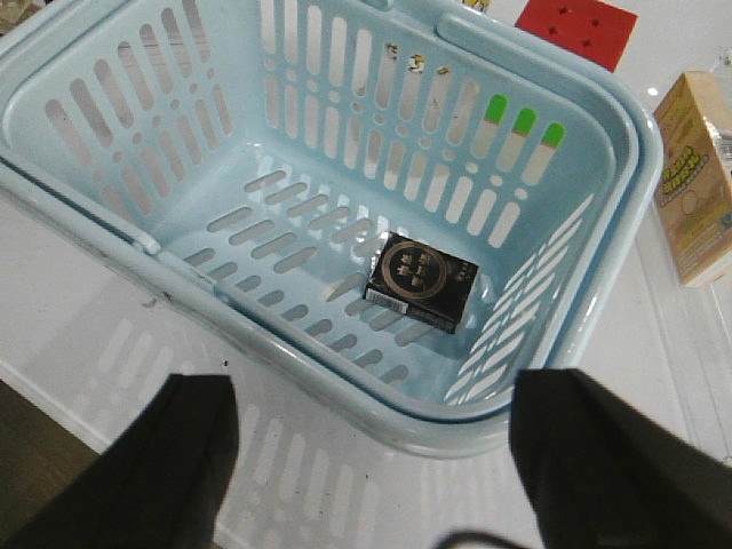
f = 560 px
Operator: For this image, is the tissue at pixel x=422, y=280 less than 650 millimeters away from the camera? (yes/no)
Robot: yes
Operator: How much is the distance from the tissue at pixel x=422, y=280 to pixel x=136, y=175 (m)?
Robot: ~0.215 meters
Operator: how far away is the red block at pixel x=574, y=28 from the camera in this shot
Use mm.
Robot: ~466 millimeters
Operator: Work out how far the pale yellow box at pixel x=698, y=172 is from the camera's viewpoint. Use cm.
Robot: ~43.7 centimeters
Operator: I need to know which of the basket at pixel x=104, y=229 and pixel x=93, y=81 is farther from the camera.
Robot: pixel x=93, y=81
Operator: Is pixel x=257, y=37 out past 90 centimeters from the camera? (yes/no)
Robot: no
